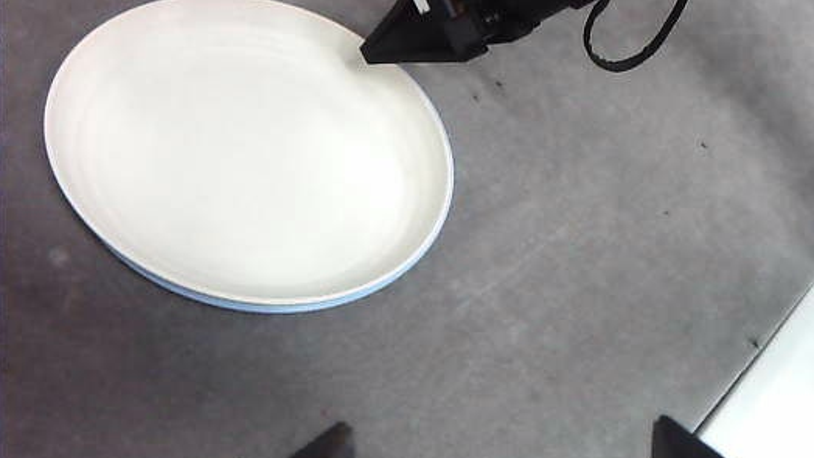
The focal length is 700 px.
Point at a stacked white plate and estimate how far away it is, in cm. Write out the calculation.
Location: (247, 148)
Opposite edges: (64, 62), (430, 245)
Size in the image = √((430 - 64)² + (245 - 62)²) = 409 px
Physical size ≈ 21.4 cm
Depth = focal length × physical size / size in the image = 700 × 21.4 / 409 = 36.6 cm
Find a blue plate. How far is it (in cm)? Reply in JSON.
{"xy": [201, 295], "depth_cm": 34.8}
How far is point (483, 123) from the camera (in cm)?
47.4
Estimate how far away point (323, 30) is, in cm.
44.6
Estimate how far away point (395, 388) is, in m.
0.372
